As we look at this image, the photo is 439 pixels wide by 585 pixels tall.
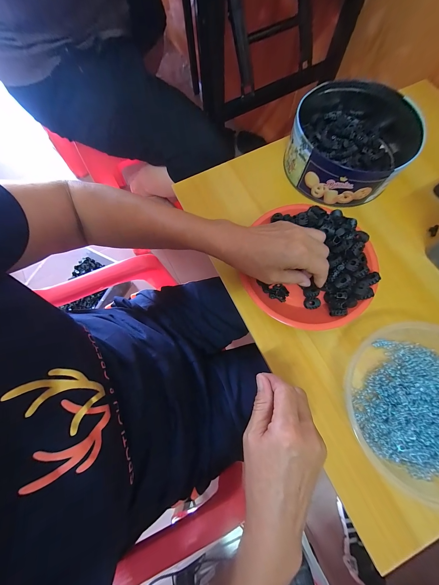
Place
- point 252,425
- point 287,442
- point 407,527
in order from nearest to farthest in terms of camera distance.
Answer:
point 287,442, point 252,425, point 407,527

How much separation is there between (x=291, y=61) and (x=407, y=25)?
268mm

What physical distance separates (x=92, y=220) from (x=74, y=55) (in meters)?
0.389

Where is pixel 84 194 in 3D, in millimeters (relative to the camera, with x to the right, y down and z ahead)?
(-165, -120, 259)

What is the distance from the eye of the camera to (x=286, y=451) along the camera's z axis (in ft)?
0.608

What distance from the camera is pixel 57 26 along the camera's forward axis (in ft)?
1.186

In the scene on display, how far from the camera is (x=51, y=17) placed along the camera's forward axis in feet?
1.154

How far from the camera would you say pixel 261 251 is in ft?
0.798

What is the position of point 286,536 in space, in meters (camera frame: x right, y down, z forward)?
(0.055, 0.201, 0.175)

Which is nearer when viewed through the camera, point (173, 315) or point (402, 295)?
point (402, 295)

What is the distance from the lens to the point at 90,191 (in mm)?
261

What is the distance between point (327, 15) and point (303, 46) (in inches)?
9.08

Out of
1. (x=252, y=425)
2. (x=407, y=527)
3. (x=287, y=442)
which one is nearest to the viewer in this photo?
(x=287, y=442)

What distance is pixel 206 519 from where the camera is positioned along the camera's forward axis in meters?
0.284

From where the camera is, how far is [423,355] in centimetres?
28.4

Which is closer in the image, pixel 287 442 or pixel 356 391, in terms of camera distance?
pixel 287 442

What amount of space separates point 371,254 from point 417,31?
634mm

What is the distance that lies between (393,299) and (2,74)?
804 mm

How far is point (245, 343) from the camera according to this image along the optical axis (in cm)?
50.3

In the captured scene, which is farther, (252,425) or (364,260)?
(364,260)

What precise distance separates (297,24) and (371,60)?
245 mm

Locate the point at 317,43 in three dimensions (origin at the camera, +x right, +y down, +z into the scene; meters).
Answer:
(0.294, -0.746, 0.637)

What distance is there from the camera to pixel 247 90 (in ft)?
1.629
